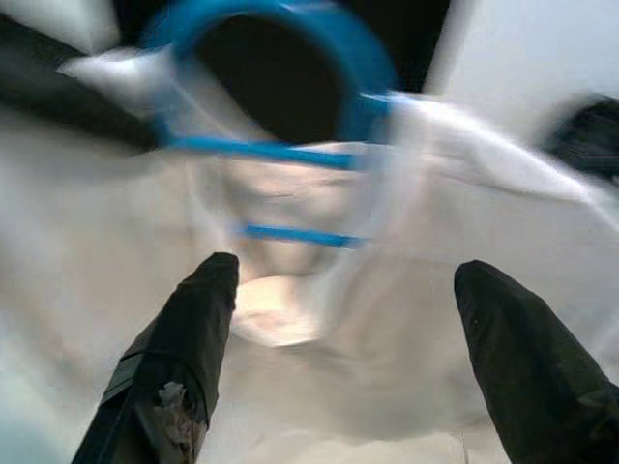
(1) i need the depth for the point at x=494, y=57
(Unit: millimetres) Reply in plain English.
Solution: Close to 884 mm.
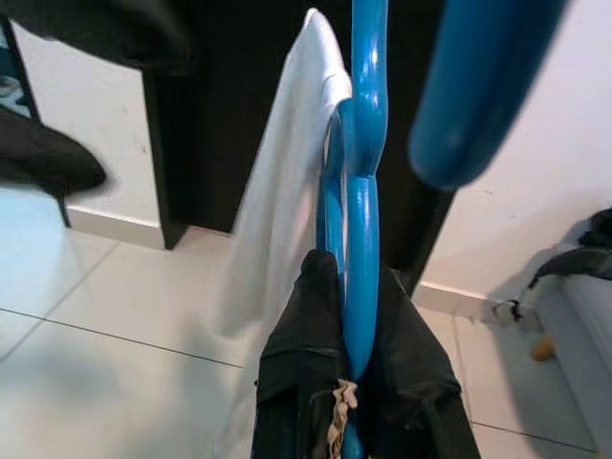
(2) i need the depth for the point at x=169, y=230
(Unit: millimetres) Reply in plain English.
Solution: Close to 1185 mm.
